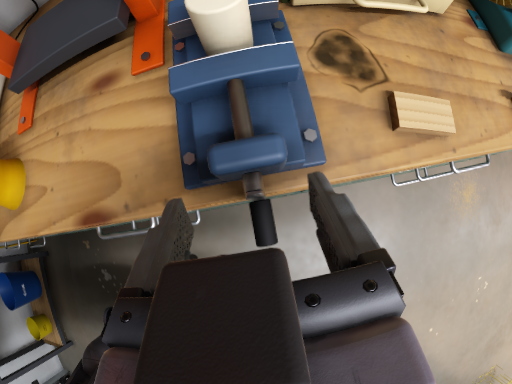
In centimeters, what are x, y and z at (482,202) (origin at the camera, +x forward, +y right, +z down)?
(103.6, 139.5, 6.5)

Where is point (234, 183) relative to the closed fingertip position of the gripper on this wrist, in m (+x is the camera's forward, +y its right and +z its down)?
(0.098, -0.017, -0.016)

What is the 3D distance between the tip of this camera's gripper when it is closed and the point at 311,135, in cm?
11.8

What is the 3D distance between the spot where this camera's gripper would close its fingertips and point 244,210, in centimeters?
98.2

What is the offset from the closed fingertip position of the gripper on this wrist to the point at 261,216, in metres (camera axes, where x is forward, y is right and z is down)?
(0.071, 0.011, 0.016)

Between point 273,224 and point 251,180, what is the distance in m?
0.066

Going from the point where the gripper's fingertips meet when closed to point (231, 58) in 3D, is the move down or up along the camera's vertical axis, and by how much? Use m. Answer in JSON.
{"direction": "up", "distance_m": 0.127}

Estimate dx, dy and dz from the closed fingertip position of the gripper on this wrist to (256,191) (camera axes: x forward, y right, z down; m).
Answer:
(0.024, 0.006, -0.008)

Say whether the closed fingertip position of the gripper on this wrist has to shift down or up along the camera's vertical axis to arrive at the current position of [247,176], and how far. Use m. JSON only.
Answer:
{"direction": "up", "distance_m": 0.019}

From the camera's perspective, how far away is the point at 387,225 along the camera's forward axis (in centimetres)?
108.1

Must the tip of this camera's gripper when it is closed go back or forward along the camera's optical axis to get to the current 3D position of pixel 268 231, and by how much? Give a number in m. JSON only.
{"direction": "forward", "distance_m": 0.070}

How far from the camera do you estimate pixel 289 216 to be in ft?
3.672

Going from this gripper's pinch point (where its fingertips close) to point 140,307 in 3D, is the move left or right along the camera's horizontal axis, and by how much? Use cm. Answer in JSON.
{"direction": "left", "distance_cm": 3.3}

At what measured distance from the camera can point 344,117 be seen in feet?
0.831

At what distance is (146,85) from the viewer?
0.274 m

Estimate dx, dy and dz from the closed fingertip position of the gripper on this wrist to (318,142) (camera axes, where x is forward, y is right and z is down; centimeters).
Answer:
(8.1, 7.0, -5.8)

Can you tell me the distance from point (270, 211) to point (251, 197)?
5.5cm

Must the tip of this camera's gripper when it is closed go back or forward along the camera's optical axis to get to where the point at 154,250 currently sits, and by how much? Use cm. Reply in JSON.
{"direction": "back", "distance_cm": 4.8}

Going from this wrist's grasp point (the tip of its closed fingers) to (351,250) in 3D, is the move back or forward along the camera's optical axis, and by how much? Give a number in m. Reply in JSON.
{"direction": "back", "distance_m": 0.069}

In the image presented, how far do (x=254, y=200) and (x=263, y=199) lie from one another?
0.041 feet
